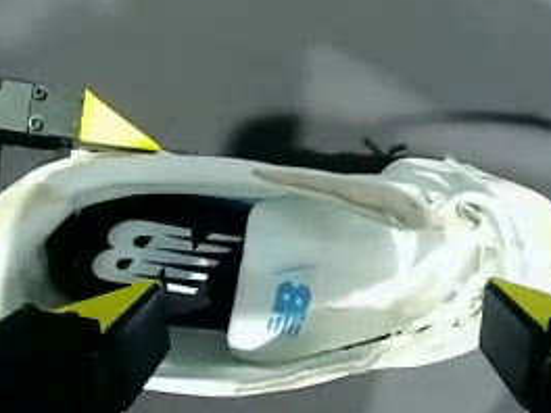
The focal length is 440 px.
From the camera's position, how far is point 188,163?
0.13m

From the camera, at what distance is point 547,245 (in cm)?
19.8

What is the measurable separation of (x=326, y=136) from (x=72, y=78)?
0.451 feet

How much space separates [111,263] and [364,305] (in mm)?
100

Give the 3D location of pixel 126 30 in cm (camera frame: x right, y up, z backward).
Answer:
(-7.8, 8.7, -20.5)

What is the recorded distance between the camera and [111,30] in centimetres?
20.3

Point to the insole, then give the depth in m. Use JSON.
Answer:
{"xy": [151, 255], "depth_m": 0.176}

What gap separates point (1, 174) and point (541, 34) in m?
0.36

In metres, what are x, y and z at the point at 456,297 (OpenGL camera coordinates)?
(0.068, -0.037, -0.158)

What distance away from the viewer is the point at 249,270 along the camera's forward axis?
0.14 meters

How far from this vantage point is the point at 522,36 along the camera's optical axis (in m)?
0.26

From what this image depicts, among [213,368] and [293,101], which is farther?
[293,101]

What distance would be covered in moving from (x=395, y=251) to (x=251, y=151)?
4.04 inches

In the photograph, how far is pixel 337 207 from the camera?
0.14 meters

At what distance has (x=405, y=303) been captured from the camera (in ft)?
0.50

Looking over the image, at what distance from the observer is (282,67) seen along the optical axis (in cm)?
22.4

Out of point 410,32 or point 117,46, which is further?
point 410,32
